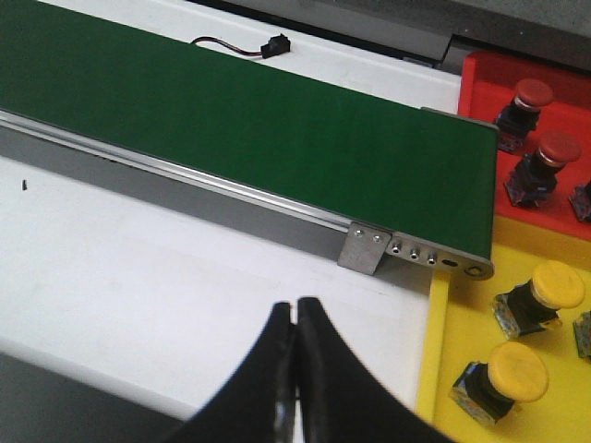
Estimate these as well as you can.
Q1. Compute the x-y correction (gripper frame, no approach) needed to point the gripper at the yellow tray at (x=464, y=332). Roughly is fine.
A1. right by 14 cm, down by 16 cm

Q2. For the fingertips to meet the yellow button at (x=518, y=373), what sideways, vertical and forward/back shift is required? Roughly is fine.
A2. right by 14 cm, down by 13 cm, forward by 14 cm

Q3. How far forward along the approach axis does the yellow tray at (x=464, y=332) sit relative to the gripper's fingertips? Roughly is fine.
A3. 23 cm

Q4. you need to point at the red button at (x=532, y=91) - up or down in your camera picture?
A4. up

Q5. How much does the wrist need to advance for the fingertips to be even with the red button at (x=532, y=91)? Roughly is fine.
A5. 37 cm

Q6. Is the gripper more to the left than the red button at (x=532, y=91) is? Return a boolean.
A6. true

